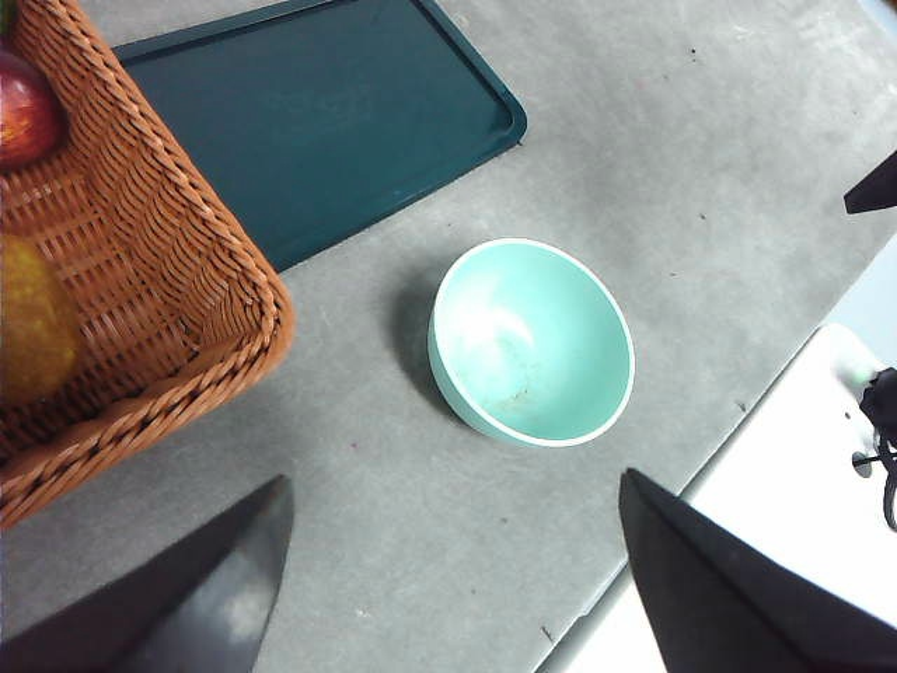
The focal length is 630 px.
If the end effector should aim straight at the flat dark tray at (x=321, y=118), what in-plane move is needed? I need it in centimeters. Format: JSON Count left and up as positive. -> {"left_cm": 8.9, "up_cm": 5.9}
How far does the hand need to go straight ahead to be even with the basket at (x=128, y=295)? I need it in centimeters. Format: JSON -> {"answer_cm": 19.6}
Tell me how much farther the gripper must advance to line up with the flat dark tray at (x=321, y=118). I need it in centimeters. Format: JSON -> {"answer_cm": 32.7}
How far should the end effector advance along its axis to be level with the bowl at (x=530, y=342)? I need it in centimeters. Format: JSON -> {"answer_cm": 27.3}
